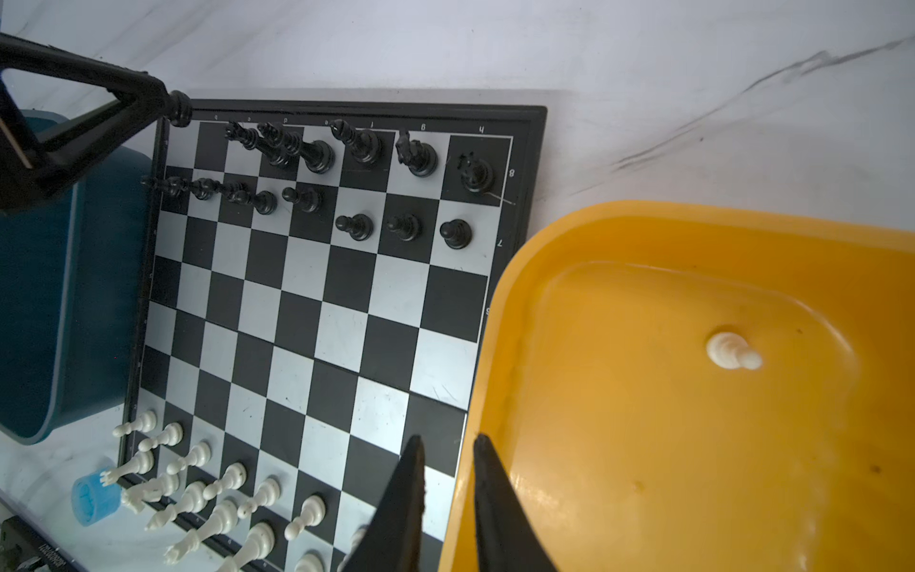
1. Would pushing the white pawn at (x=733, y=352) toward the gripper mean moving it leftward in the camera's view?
yes
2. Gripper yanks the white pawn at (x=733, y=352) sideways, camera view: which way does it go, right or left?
left
